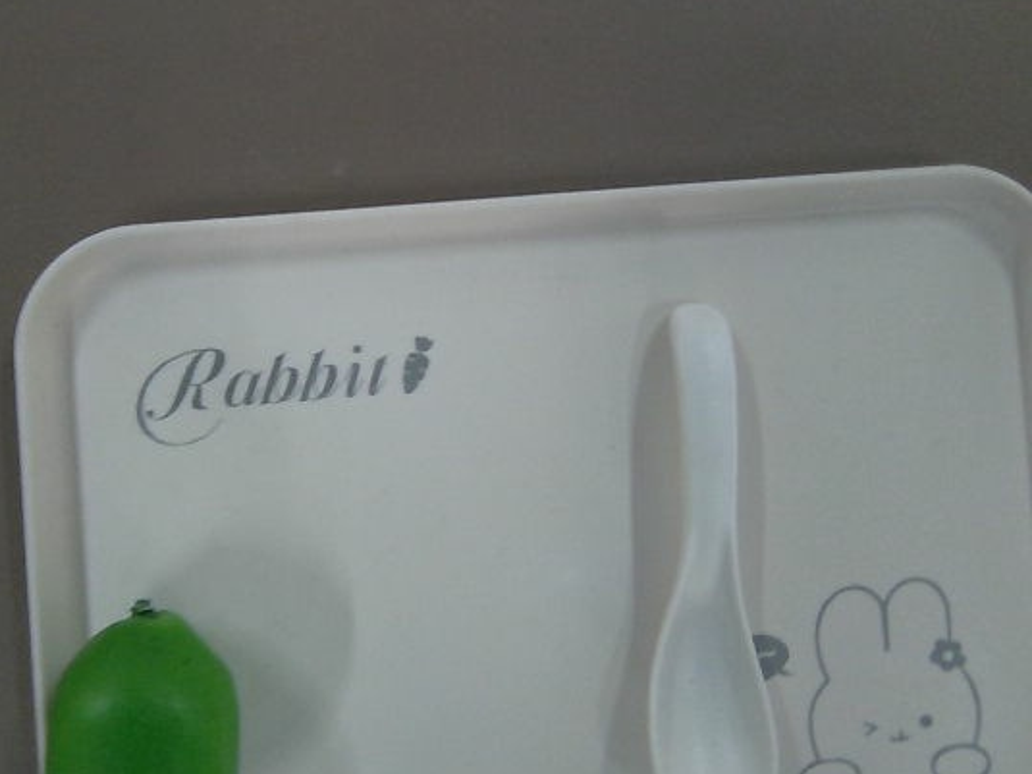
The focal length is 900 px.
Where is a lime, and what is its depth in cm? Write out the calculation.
Position in the image: (145, 728)
Edges: (47, 721), (240, 721)
Apparent size = 240 − 47 = 193 px
True size ≈ 4.9 cm
Depth = focal length × true size / apparent size = 900 × 4.9 / 193 = 22.8 cm
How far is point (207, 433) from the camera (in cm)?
26.3
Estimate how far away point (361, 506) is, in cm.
26.5
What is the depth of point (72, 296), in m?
0.26
